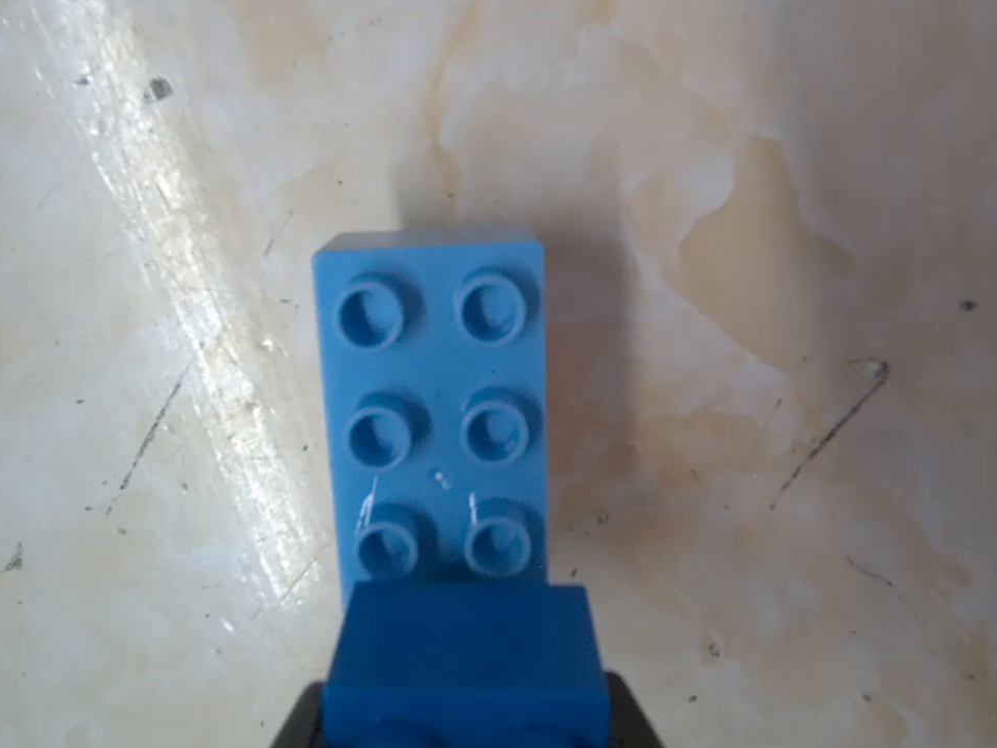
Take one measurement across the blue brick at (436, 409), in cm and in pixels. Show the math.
True size ≈ 3.0 cm
Edges: (326, 417), (544, 402)
Size in pixels = √((544 - 326)² + (417 - 402)²) = 219 px
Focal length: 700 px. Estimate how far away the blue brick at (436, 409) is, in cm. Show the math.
Distance from the camera = focal length · true size / size in pixels = 700 · 3.0 / 219 = 9.6 cm
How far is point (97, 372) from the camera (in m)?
0.14
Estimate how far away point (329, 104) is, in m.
0.13
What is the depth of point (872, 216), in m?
0.13
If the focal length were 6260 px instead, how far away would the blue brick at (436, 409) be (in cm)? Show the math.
Distance from the camera = focal length · true size / size in pixels = 6260 · 3.0 / 219 = 85.8 cm
